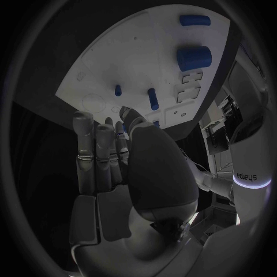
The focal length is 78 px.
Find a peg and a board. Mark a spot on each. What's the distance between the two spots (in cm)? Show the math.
Peg: at (152, 98), depth ≈ 14.5 cm
Board: at (133, 52), depth ≈ 8.6 cm
Difference in the image plane ≈ 5.1 cm
Depth difference = 14.5 - 8.6 = 5.9 cm
Straight-line distance = sqrt(difference in the image plane^2 + depth difference^2) = sqrt(5.1^2 + 5.9^2) = 7.8 cm
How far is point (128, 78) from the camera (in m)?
0.122
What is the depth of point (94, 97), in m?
0.156
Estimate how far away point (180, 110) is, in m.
0.247
